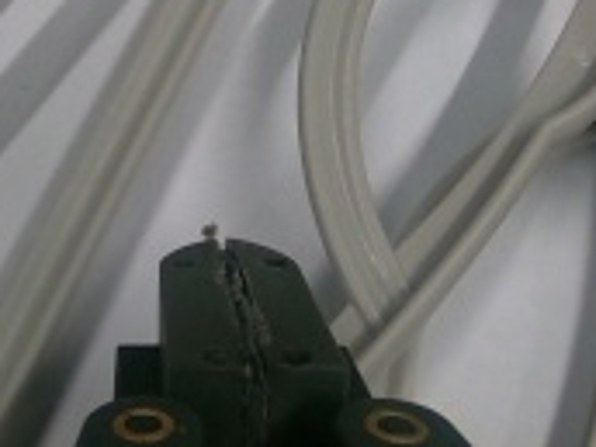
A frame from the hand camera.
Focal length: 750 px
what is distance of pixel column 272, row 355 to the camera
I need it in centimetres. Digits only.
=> 7.8
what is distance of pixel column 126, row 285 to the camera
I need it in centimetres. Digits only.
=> 13.4
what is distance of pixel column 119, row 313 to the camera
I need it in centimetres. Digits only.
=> 13.2
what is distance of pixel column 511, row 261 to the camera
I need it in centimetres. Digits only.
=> 14.9
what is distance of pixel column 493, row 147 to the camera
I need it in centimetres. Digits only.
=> 15.0
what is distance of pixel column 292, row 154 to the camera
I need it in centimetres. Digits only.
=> 15.1
